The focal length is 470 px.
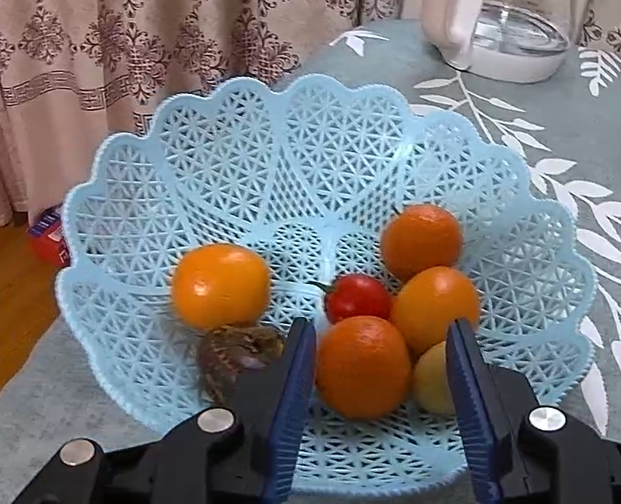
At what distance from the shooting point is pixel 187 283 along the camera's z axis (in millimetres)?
179

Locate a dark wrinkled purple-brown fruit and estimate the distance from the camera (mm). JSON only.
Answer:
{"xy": [237, 353], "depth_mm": 158}

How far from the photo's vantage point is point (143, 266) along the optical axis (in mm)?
195

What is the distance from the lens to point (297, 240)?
240 mm

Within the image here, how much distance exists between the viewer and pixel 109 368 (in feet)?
0.424

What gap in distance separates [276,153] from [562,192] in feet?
0.620

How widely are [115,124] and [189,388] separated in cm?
94.8

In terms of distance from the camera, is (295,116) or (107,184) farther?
(295,116)

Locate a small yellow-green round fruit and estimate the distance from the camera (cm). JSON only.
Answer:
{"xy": [432, 376], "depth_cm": 15.7}

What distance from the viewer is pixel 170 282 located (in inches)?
7.94

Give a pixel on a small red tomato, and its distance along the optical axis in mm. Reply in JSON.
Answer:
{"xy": [357, 297], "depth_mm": 187}

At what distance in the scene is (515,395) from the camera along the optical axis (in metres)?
0.086

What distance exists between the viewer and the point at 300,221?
25.1 cm

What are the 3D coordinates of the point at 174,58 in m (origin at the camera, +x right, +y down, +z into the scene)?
(-0.248, -0.332, 0.755)

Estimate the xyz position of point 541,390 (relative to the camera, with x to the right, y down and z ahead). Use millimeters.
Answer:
(78, 50, 144)

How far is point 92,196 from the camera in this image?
177 millimetres

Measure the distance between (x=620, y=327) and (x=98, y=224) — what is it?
0.253 meters

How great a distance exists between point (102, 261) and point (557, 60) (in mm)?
450

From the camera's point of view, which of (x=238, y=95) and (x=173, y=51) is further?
(x=173, y=51)

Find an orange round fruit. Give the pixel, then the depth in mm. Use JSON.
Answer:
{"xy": [363, 366], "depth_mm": 158}

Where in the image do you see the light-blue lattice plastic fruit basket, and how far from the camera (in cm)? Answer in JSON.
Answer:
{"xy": [230, 173], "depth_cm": 24.5}

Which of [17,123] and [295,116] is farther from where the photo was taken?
[17,123]
